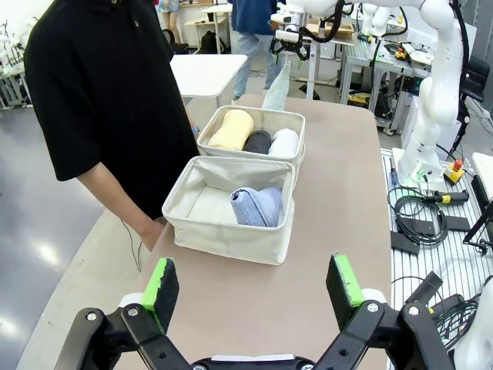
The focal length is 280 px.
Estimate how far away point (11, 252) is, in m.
1.667
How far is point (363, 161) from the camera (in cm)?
87.6
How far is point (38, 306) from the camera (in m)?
1.378
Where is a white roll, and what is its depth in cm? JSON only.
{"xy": [283, 142], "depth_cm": 78.9}
